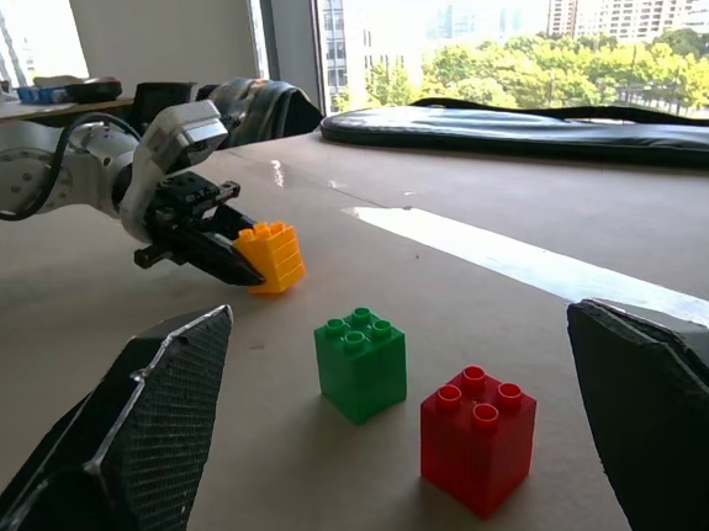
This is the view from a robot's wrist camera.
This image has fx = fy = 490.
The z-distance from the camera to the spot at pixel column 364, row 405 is 22.2 centimeters.
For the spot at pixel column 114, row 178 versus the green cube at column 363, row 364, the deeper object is the spot at pixel column 114, row 178.
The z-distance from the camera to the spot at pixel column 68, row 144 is 35.4 centimeters.
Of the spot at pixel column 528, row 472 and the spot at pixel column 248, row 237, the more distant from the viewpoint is the spot at pixel column 248, row 237.
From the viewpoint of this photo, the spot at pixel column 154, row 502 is 6.7 centimeters away.
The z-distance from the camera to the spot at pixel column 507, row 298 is 31.0 centimeters.
